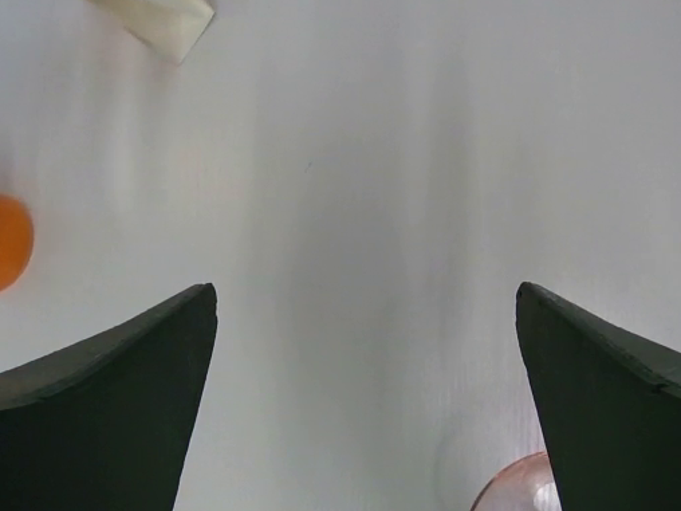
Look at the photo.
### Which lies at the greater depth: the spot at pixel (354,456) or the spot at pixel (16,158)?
the spot at pixel (16,158)

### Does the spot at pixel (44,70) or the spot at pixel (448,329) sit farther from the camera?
the spot at pixel (44,70)

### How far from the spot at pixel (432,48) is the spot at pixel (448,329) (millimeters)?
208 mm

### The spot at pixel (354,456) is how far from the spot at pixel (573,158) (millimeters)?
258 mm

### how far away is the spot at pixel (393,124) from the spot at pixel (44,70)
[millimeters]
324 mm

